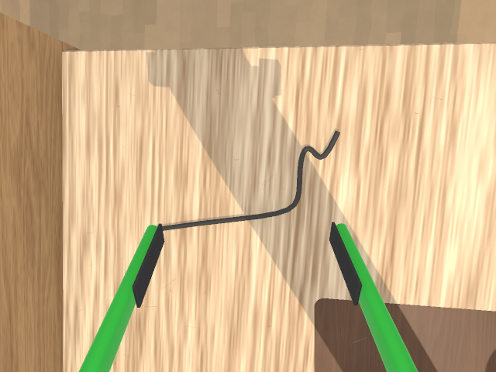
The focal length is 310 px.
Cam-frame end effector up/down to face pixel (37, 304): down
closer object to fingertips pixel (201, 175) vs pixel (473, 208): pixel (201, 175)
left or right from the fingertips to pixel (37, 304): left
